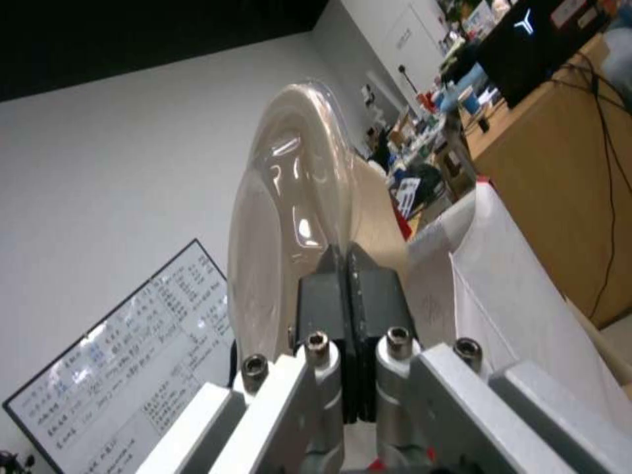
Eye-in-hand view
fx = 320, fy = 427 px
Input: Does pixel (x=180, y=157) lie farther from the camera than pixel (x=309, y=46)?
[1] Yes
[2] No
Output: 2
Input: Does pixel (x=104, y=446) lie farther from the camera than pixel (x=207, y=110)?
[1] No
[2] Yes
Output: 1
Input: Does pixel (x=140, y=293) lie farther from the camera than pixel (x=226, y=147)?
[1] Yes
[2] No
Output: 2
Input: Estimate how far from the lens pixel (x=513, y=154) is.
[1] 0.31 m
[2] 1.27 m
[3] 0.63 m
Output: 2
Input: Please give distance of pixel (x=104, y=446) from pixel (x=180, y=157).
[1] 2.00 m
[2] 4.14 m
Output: 1
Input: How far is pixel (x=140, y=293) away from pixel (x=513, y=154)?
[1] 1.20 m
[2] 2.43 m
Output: 2
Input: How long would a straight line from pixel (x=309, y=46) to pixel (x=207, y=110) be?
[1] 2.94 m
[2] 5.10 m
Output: 1
